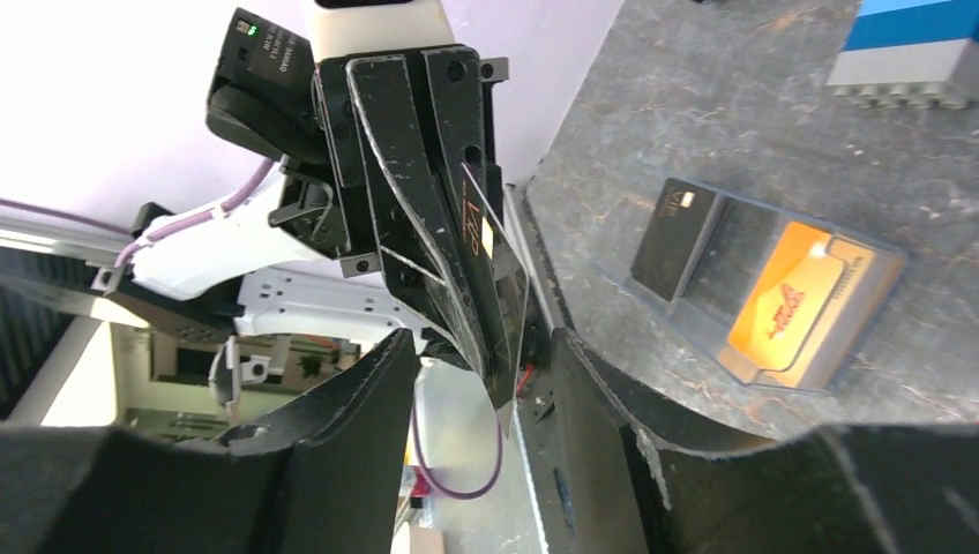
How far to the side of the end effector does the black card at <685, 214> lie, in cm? Right: 15 centimeters
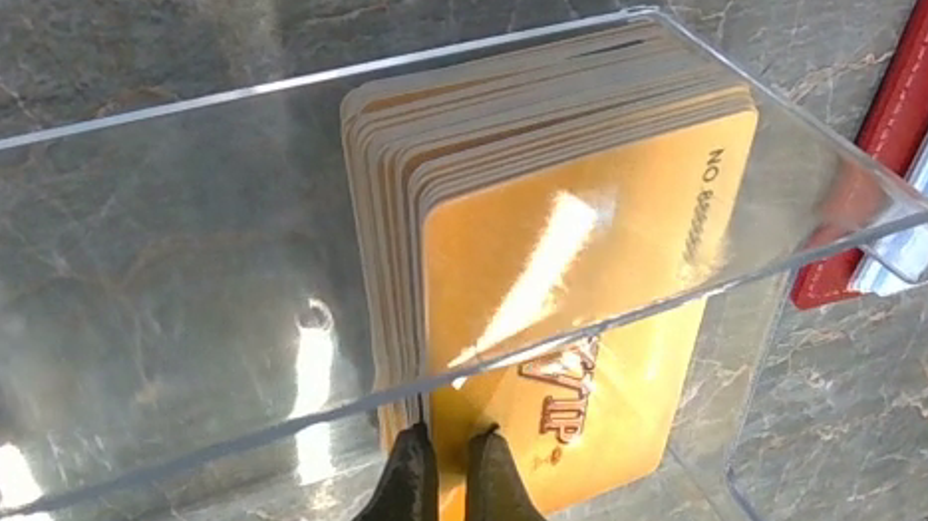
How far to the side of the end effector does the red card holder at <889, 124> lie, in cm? Right: 9 centimeters
